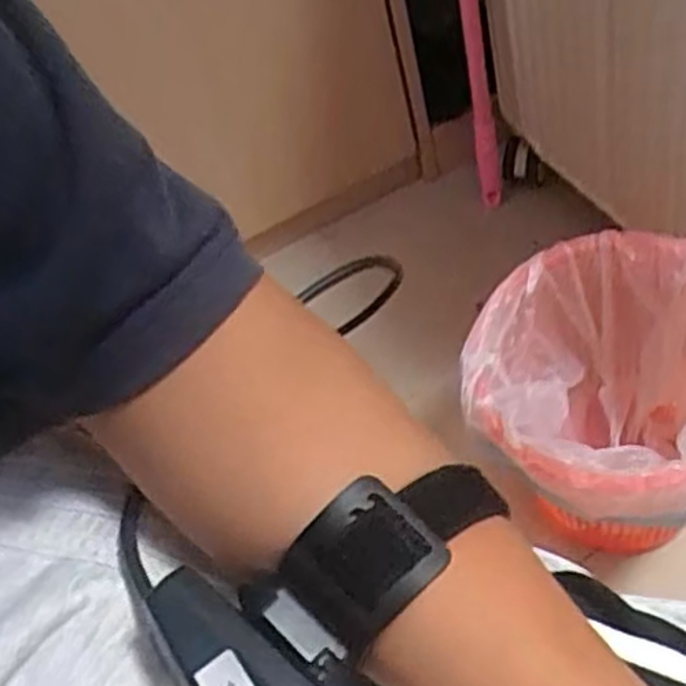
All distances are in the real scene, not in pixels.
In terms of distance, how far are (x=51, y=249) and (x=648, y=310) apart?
632 mm

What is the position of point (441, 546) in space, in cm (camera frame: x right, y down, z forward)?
(2.8, 5.7, 24.2)

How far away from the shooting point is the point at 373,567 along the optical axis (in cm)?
24.1

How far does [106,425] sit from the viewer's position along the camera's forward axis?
0.960 feet

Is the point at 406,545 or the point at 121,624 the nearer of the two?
the point at 406,545

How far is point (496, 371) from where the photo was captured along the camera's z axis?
69.8cm

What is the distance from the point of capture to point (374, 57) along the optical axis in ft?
3.60

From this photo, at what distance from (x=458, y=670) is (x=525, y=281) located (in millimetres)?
549

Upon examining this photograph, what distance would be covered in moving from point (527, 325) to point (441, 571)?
1.713 ft

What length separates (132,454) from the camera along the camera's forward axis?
291mm

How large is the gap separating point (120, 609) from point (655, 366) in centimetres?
63.7

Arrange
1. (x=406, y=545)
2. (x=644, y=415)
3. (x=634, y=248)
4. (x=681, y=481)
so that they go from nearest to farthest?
(x=406, y=545)
(x=681, y=481)
(x=634, y=248)
(x=644, y=415)

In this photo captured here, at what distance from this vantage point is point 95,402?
0.888ft

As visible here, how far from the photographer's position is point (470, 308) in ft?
3.79

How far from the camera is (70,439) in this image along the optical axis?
13.72 inches

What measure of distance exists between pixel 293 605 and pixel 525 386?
0.48 meters

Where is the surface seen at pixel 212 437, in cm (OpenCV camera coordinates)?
(-3.8, 2.8, 26.7)

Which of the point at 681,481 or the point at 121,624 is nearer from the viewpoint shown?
the point at 121,624

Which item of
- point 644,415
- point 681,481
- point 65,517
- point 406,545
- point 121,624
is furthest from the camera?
point 644,415

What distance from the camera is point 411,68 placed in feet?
3.57

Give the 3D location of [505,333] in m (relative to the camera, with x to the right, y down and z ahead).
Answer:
(0.137, -0.008, 0.741)

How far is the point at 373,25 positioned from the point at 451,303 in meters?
0.34
